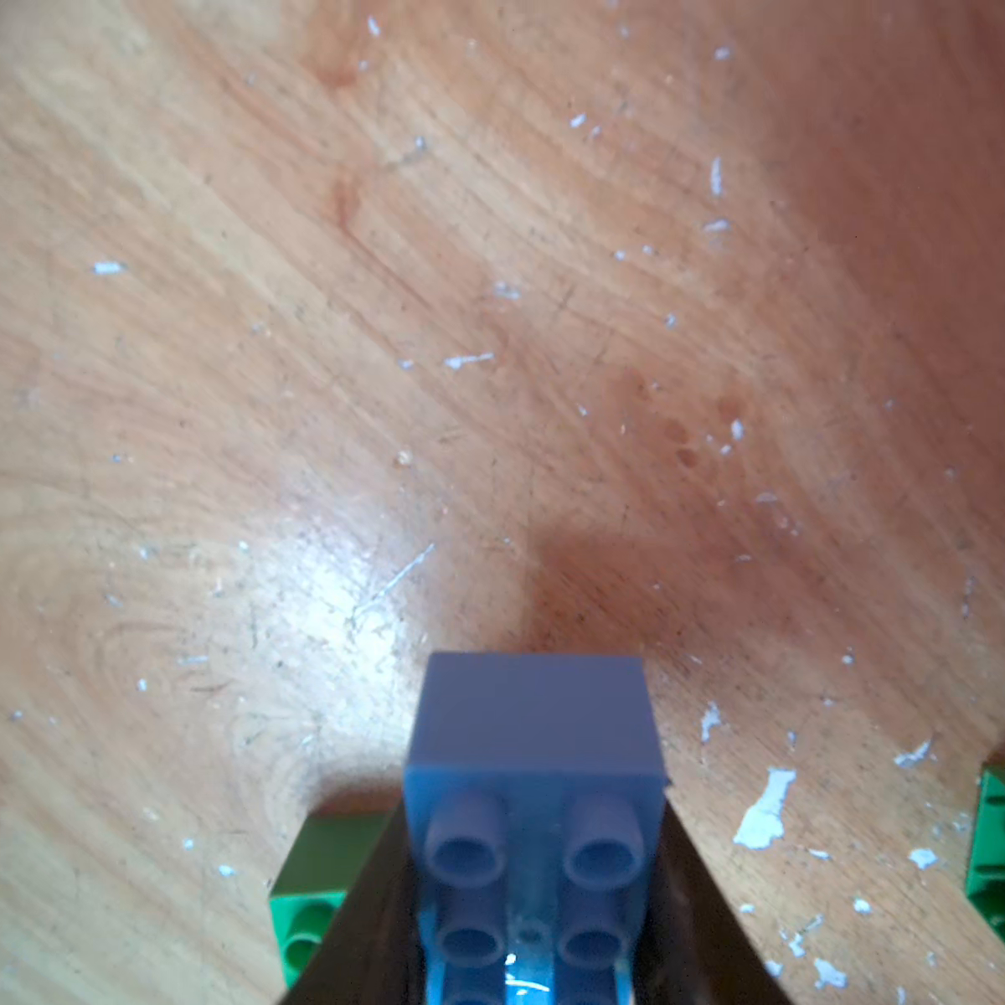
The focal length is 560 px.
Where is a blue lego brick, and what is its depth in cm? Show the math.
Location: (534, 772)
Edges: (409, 829), (658, 829)
Apparent size = 658 - 409 = 249 px
Physical size ≈ 3.2 cm
Distance from the camera = focal length × physical size / apparent size = 560 × 3.2 / 249 = 7.2 cm
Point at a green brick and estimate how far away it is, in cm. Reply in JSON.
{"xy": [333, 846], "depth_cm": 11.3}
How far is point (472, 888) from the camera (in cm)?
7.2
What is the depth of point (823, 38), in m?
0.093
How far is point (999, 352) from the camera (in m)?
0.103
